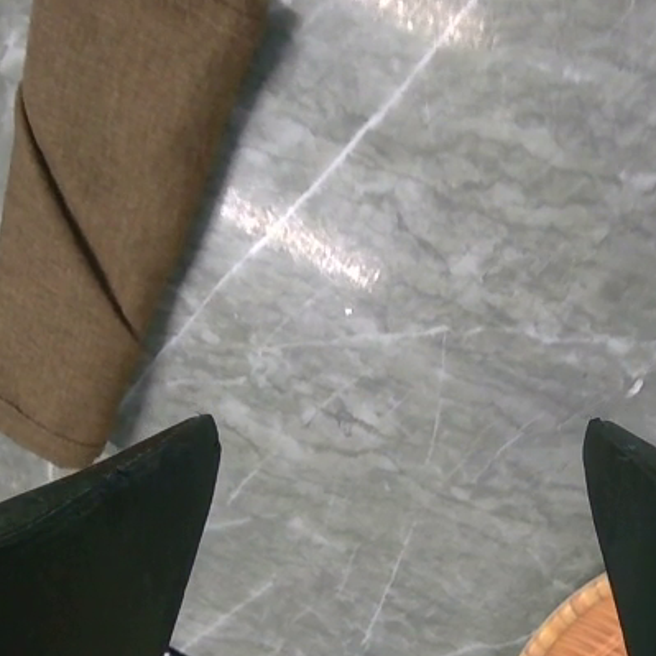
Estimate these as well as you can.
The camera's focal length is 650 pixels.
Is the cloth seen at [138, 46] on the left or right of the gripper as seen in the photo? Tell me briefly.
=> Left, as far as I can tell.
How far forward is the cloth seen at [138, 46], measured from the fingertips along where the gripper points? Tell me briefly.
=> Still 6.6 in.
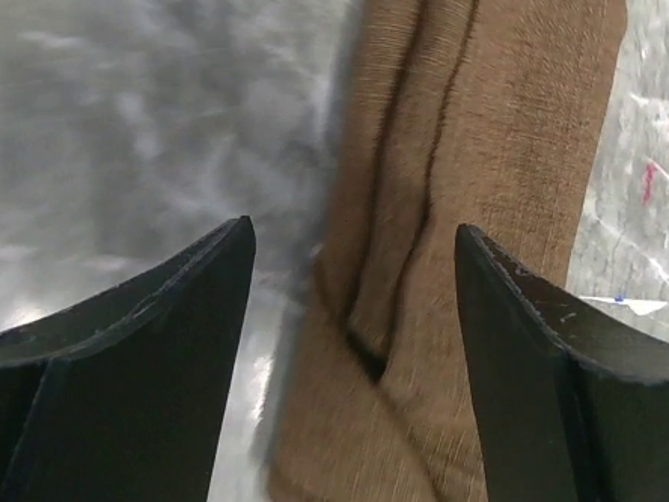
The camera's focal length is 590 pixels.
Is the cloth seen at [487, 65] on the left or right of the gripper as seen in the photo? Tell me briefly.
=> Right, as far as I can tell.
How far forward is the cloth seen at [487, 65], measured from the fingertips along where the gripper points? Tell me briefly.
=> Still 2.0 in.
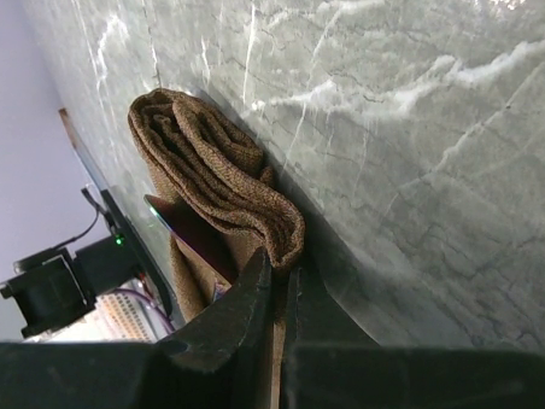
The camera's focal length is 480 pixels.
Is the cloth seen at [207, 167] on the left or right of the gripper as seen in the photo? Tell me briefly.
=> Left, as far as I can tell.
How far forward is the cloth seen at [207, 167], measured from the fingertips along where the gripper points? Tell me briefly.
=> Still 1.0 in.
